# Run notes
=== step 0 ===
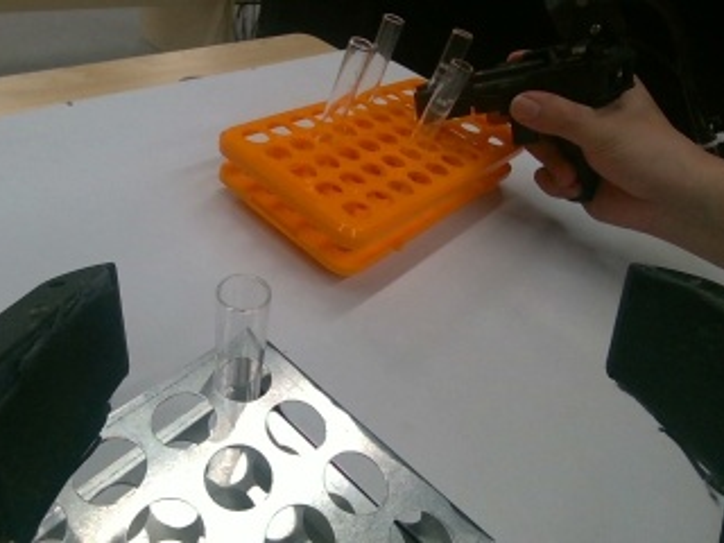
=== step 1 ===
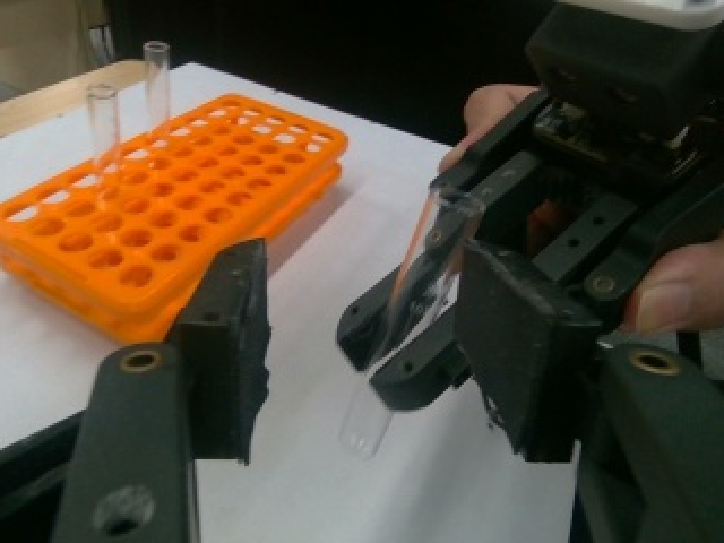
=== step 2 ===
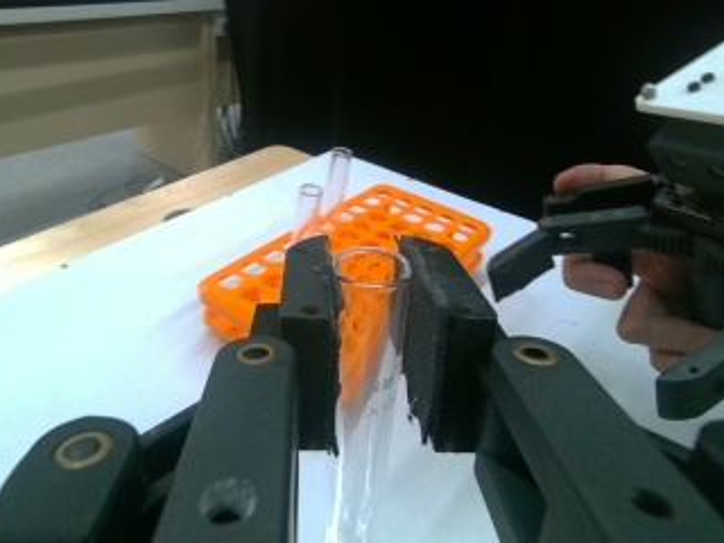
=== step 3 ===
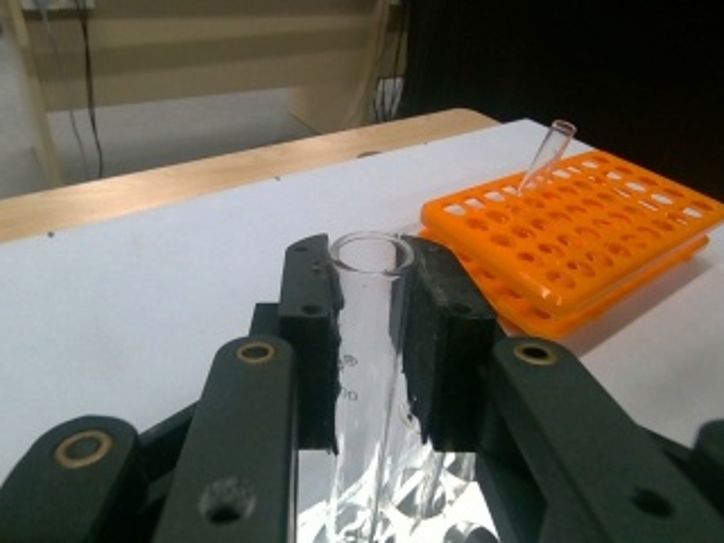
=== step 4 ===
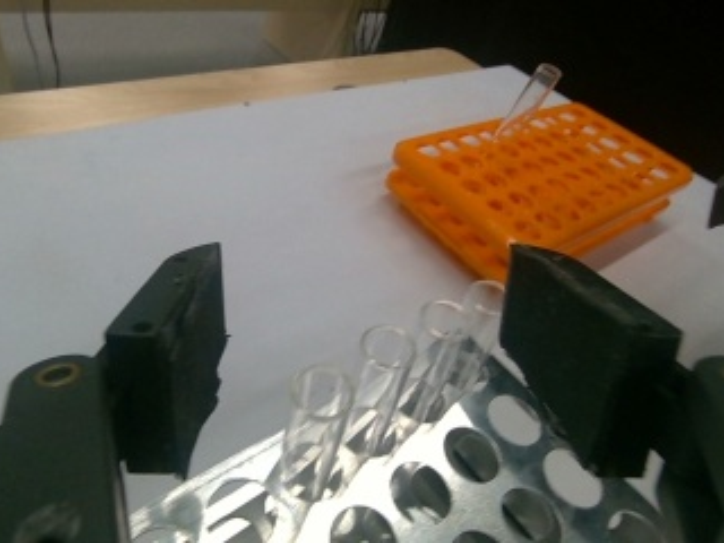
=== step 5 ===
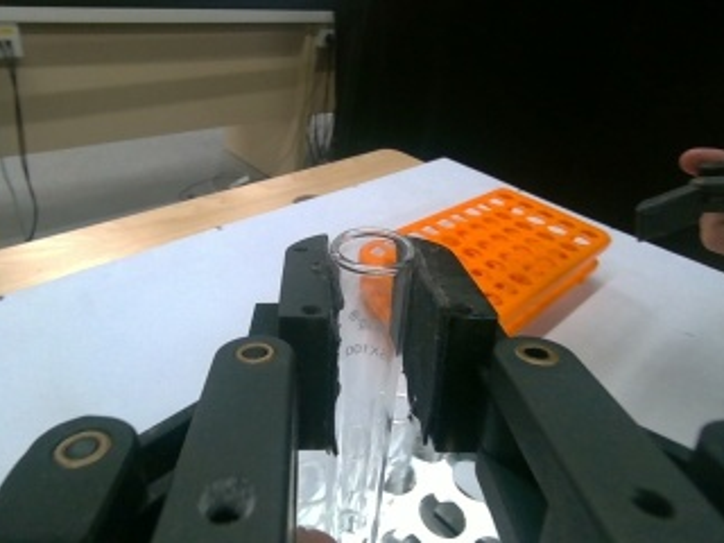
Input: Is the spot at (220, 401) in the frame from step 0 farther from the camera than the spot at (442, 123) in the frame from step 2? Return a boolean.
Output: False
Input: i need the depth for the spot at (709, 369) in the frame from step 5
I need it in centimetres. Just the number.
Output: 42.2
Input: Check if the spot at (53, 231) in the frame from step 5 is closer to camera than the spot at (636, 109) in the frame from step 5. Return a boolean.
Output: False
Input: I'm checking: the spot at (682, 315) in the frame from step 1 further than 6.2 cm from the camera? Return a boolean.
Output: True
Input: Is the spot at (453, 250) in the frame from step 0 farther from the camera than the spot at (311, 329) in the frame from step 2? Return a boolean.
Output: True
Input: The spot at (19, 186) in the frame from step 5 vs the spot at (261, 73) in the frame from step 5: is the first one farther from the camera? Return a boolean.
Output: False
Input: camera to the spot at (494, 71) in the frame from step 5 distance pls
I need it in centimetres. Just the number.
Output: 131.0
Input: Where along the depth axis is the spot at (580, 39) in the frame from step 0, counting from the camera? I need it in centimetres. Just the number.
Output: 32.6
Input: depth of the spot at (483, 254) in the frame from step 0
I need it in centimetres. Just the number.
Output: 37.5
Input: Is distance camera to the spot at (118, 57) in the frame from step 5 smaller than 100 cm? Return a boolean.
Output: False
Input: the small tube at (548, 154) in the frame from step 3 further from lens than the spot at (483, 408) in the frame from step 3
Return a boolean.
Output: True
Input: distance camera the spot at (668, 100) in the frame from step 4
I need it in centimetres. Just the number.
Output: 107.4
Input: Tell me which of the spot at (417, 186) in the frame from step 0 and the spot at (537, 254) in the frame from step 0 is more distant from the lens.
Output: spot at (537, 254) in the frame from step 0
